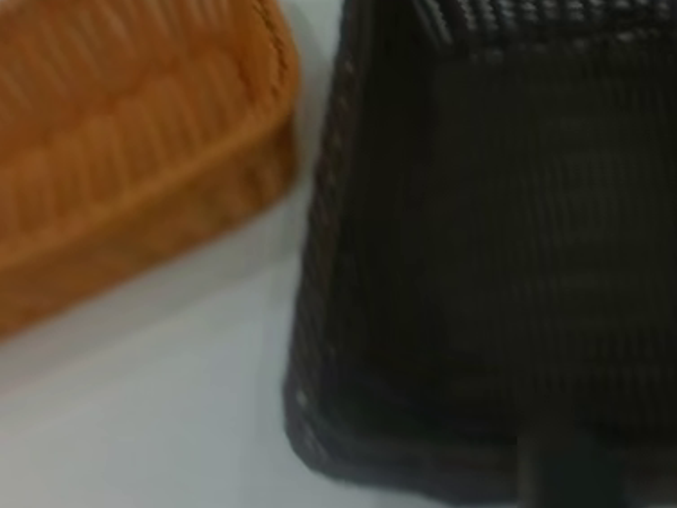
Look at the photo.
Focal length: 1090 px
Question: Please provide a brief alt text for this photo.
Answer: Two empty baskets on a white surface

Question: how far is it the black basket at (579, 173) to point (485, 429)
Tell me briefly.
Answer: Close to 0.140 metres.

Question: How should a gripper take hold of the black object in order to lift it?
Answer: It should grasp the rim of one side wall firmly and lift slowly, keeping the object level.

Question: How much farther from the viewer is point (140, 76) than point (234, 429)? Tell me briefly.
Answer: Roughly 0.139 metres farther from the camera.

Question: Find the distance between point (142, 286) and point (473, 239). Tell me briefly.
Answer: That's roughly 0.185 metres.

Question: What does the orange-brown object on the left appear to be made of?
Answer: It appears to be made of woven wicker or a similar wicker-like material.

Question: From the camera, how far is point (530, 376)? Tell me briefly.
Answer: Depth: 0.495 metres.

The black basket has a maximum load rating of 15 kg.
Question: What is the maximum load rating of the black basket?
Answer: 15 kg

